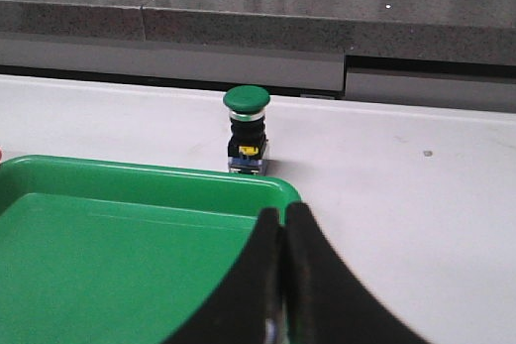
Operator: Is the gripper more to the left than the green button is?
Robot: no
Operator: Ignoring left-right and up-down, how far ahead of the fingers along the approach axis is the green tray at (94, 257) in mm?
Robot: 188
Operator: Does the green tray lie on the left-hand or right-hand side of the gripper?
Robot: left
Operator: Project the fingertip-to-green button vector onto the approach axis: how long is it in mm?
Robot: 273
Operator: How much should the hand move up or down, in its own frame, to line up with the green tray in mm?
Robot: 147 down
